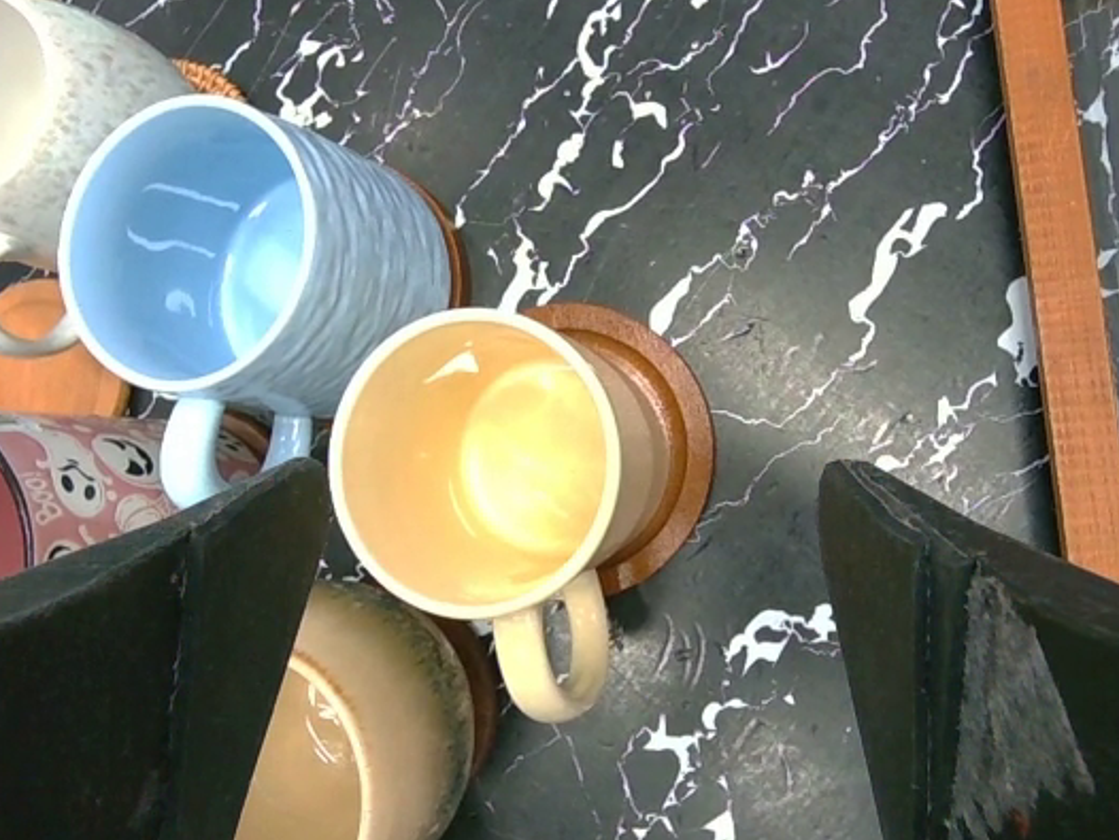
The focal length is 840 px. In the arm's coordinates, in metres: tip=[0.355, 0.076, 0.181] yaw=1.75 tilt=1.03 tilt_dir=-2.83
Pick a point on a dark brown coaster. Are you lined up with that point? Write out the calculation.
Dark brown coaster: at (660, 373)
Spot straight below the gripper: (640, 479)
Error right in the picture: about -0.005 m, after correcting for the viewing angle (in raw pixels, the point is right of the landing spot)
Error up in the picture: about 0.040 m
Picture right, in the arm's axes = (cos(yaw), sin(yaw)) = (cos(1.75), sin(1.75)) = (-0.178, 0.984)
Picture up, in the arm's axes = (-sin(yaw), cos(yaw)) = (-0.984, -0.178)
Move = error right * picture right + error up * picture up = -0.005 * (-0.178, 0.984) + 0.040 * (-0.984, -0.178) = (-0.038, -0.012) m
New position = tip + move = (0.355, 0.076) + (-0.038, -0.012) = (0.317, 0.064) m
Length of the move = sqrt((-0.038)^2 + (-0.012)^2) = 0.040 m
Lined up (within 0.02 m)? 0.040 >= 0.02, so no
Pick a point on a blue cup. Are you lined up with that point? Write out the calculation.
Blue cup: at (239, 256)
Spot straight below the gripper: (640, 479)
Error right in the picture: about -0.172 m
Error up in the picture: about 0.090 m
Picture right, in the arm's axes = (cos(yaw), sin(yaw)) = (cos(1.75), sin(1.75)) = (-0.178, 0.984)
Picture up, in the arm's axes = (-sin(yaw), cos(yaw)) = (-0.984, -0.178)
Move = error right * picture right + error up * picture up = -0.172 * (-0.178, 0.984) + 0.090 * (-0.984, -0.178) = (-0.058, -0.185) m
New position = tip + move = (0.355, 0.076) + (-0.058, -0.185) = (0.297, -0.109) m
Length of the move = sqrt((-0.058)^2 + (-0.185)^2) = 0.194 m
Lined up (within 0.02 m)? 0.194 >= 0.02, so no
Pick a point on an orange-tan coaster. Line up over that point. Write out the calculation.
Orange-tan coaster: at (58, 383)
Spot straight below the gripper: (640, 479)
Error right in the picture: about -0.269 m
Error up in the picture: about 0.044 m
Picture right, in the arm's axes = (cos(yaw), sin(yaw)) = (cos(1.75), sin(1.75)) = (-0.178, 0.984)
Picture up, in the arm's axes = (-sin(yaw), cos(yaw)) = (-0.984, -0.178)
Move = error right * picture right + error up * picture up = -0.269 * (-0.178, 0.984) + 0.044 * (-0.984, -0.178) = (0.005, -0.273) m
New position = tip + move = (0.355, 0.076) + (0.005, -0.273) = (0.360, -0.197) m
Length of the move = sqrt(0.005^2 + (-0.273)^2) = 0.273 m
Lined up before the move (within 0.02 m)? 0.273 >= 0.02, so no
